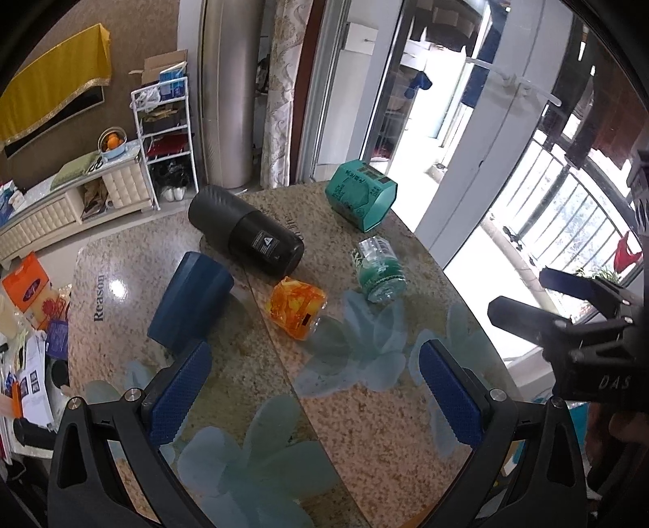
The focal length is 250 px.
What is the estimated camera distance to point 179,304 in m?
0.240

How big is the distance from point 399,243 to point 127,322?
1.527 ft

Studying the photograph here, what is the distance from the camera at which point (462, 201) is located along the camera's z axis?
63.0cm

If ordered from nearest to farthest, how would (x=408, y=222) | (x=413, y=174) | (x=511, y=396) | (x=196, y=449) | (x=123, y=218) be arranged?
(x=196, y=449), (x=511, y=396), (x=123, y=218), (x=408, y=222), (x=413, y=174)

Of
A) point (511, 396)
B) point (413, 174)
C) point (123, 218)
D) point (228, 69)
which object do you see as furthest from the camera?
point (413, 174)

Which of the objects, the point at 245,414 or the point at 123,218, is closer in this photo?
the point at 245,414

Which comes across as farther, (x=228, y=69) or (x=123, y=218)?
(x=123, y=218)

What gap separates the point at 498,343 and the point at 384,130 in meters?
1.696

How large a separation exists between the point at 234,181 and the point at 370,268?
149.0 cm

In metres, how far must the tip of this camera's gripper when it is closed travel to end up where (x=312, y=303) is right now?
0.133

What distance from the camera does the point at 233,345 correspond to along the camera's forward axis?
28.4 centimetres

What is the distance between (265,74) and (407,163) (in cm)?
149.2

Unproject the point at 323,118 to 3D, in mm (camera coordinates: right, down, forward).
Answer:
(26, -957, 1371)

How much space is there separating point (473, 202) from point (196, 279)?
2.304ft

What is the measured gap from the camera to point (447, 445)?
0.236 metres

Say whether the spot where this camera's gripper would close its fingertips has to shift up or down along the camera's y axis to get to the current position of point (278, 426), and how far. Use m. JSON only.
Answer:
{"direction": "down", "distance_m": 0.139}

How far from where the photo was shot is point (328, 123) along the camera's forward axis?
1.418 m

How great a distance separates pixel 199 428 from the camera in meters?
0.215

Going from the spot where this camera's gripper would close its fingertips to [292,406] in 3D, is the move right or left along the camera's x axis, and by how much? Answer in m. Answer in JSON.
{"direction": "left", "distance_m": 0.031}

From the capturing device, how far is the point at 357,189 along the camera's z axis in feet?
1.250

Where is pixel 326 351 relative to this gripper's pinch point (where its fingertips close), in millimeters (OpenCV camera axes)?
(10, 67, 170)

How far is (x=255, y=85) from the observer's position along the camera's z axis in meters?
1.167

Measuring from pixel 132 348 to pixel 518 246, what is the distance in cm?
246.0

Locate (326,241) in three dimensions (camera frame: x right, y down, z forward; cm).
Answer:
(1.2, -4.7, 41.1)

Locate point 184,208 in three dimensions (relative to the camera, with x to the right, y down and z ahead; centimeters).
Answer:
(-88.1, -40.0, 142.8)

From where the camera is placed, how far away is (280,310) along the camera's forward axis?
26.7 centimetres

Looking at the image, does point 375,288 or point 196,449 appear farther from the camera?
point 375,288
